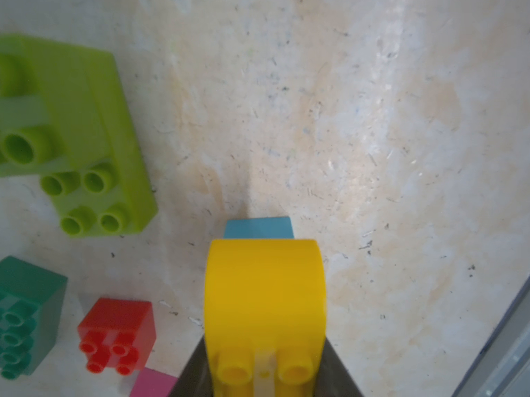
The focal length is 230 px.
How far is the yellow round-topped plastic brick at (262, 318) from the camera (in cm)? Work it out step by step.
Real size ≈ 3.4 cm
Opposite edges: (204, 318), (326, 318)
Size in the image = 326 - 204 = 122 px
Distance from the camera = focal length × real size / size in the image = 230 × 3.4 / 122 = 6.4 cm
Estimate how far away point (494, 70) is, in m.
0.09
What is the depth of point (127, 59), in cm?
8.8
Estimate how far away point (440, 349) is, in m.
0.16
